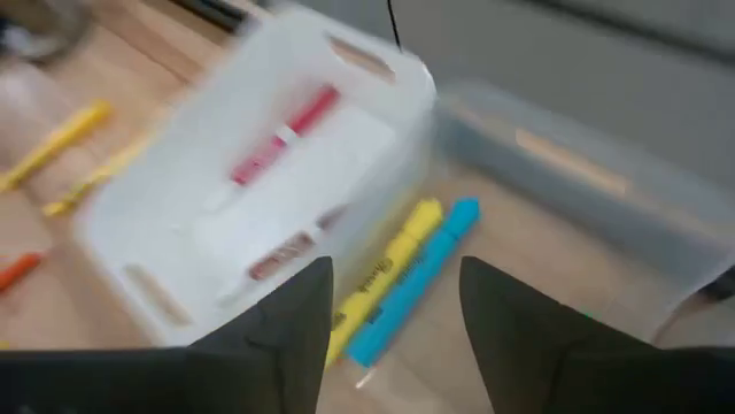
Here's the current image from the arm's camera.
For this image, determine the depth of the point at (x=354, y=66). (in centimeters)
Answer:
~25 centimeters
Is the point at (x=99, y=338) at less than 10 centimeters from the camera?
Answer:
no
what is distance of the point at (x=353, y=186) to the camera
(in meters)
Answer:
~0.27 meters
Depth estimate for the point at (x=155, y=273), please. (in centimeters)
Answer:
~24 centimeters
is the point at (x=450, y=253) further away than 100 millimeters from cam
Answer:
yes
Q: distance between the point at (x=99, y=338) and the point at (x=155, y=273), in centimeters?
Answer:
~10 centimeters
